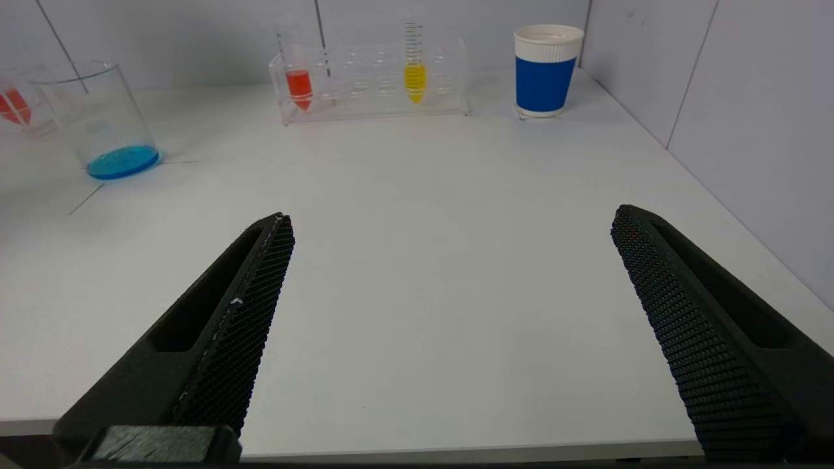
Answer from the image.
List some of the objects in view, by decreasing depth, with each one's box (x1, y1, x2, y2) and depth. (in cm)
clear test tube rack: [269, 40, 469, 126], 54.9 cm
test tube: [278, 15, 312, 111], 52.4 cm
test tube: [403, 16, 427, 104], 51.6 cm
blue and white cup: [515, 25, 584, 117], 46.4 cm
clear beaker: [27, 61, 160, 180], 40.3 cm

